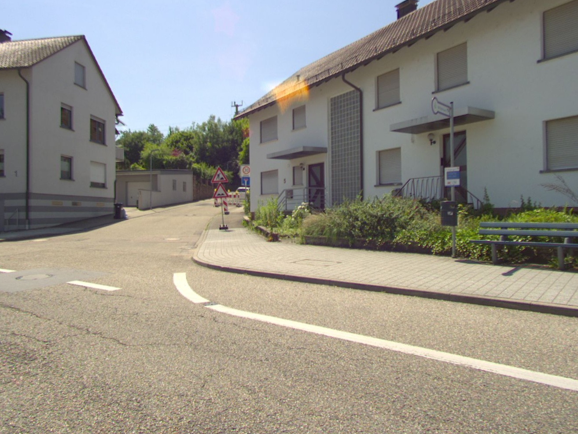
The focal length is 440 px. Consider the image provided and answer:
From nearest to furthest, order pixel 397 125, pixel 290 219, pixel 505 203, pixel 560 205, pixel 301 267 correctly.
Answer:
pixel 301 267 → pixel 560 205 → pixel 505 203 → pixel 397 125 → pixel 290 219

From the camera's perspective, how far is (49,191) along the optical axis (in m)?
21.8

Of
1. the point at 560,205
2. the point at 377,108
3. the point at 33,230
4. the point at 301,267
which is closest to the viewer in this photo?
the point at 301,267

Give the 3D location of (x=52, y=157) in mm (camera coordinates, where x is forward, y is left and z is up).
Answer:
(22078, 12366, 2985)

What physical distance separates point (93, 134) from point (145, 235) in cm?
1289

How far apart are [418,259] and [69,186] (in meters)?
20.4

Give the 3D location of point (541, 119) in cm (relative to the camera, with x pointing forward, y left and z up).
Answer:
(1164, -642, 243)

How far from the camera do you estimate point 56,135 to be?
22.3 metres

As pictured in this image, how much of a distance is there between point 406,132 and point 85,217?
19164 millimetres

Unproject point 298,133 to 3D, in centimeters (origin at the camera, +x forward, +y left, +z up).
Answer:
(2074, -45, 384)

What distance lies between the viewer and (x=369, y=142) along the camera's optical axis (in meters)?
16.8

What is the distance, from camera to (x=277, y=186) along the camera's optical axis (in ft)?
73.9

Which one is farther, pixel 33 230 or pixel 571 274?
pixel 33 230

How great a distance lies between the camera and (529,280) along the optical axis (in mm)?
7302

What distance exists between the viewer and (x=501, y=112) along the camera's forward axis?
41.0 ft

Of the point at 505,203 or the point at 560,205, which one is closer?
the point at 560,205

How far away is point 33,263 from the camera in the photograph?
11.0 metres

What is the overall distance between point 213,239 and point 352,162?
6379 mm

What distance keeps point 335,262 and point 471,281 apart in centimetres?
314

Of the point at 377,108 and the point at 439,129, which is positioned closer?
the point at 439,129

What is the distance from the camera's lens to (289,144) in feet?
70.3

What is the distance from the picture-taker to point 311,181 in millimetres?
20354

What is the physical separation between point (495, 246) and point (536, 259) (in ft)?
2.37
